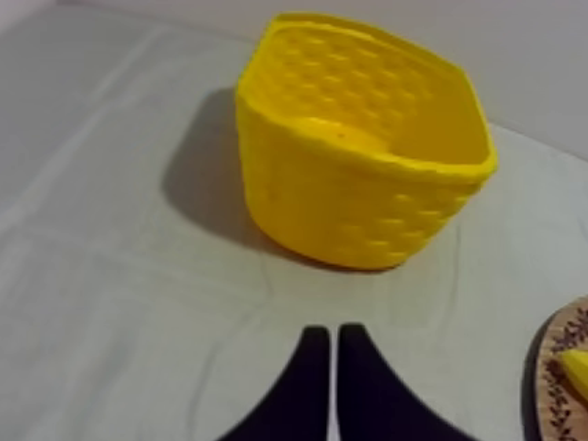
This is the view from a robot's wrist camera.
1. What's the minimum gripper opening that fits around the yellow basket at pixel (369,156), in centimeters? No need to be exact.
17 cm.
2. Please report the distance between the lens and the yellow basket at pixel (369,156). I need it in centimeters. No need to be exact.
32 cm.
